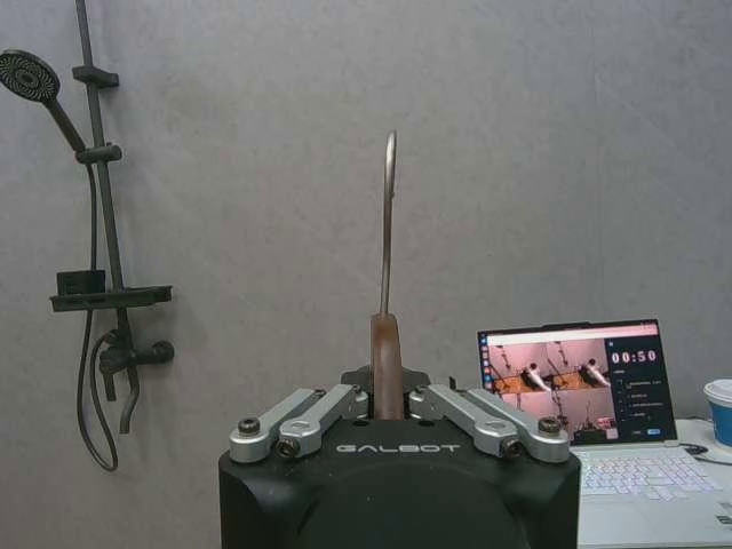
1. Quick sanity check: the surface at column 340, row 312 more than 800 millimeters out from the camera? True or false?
true
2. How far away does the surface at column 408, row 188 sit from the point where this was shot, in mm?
1075 millimeters
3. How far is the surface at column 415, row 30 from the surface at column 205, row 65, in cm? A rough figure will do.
53 centimeters
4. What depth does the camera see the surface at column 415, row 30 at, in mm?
1032 millimeters
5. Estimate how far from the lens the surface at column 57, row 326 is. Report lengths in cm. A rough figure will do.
128 centimeters
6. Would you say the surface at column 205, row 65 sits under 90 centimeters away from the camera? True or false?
false
